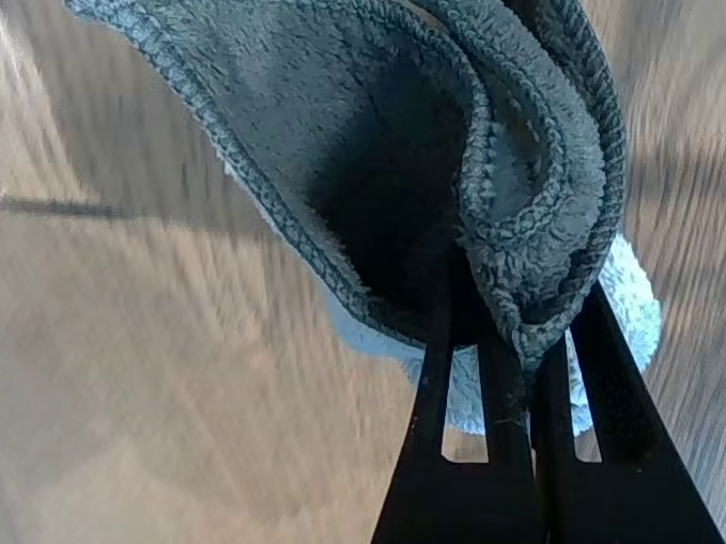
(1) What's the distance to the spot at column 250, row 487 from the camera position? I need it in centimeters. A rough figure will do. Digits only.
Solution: 37
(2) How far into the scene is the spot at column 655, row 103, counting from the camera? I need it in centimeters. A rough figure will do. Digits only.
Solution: 28
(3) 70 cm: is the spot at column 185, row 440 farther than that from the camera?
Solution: No.
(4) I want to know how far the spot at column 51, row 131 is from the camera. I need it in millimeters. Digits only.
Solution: 262
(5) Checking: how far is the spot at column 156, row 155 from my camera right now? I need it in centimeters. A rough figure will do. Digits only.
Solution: 27
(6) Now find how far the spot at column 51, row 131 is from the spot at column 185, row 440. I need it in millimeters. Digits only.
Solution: 157
